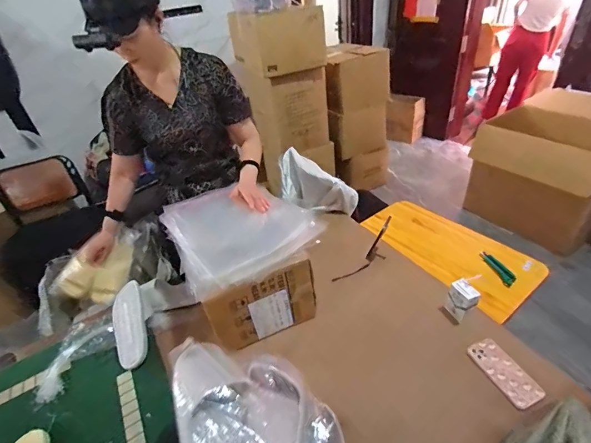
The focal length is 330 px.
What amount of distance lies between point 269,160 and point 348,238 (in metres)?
1.045

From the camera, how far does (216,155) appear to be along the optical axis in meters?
1.115

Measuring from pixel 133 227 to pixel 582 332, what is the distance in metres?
1.963

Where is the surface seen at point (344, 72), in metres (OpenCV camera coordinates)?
(0.308, -0.946, 2.078)

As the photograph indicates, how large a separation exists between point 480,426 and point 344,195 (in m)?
0.781

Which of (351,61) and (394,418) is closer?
(394,418)

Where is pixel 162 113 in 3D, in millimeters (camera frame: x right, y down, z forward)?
(-408, -331, 1005)

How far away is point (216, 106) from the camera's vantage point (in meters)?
1.042

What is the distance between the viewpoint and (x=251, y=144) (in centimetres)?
115.3

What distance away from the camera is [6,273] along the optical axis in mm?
1909

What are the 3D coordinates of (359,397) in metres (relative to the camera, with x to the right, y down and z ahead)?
(0.193, 0.532, 0.988)

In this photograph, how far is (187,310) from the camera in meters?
0.995

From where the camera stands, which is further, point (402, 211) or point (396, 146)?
point (396, 146)

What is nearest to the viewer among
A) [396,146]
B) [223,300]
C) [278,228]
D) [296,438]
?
[296,438]

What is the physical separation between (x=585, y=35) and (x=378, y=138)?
1.237 metres

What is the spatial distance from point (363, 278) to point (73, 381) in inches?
34.78

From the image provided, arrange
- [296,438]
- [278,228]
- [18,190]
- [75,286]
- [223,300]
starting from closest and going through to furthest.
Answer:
[296,438] < [223,300] < [278,228] < [75,286] < [18,190]

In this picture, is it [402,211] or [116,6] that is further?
[402,211]

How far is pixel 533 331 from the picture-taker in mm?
1590

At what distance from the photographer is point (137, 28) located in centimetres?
81.0

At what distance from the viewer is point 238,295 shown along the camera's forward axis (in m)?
0.776

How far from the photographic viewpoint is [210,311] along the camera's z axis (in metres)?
0.750

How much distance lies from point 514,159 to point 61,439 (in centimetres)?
212.6
